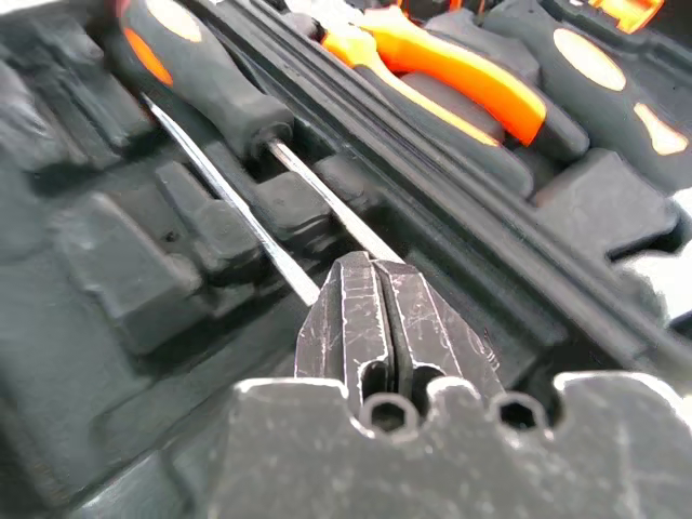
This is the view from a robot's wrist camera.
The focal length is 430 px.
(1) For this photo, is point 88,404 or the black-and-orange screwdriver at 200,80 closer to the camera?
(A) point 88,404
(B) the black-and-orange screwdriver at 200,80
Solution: A
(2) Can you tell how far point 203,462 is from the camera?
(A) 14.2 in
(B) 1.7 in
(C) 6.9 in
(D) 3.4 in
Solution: D
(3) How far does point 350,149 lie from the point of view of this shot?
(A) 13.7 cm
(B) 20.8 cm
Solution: A
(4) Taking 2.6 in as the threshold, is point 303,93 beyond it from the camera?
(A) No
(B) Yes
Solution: B
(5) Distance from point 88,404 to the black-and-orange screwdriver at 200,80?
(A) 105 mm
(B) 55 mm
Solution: A
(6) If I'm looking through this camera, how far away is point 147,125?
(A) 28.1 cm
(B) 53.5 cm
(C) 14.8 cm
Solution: C
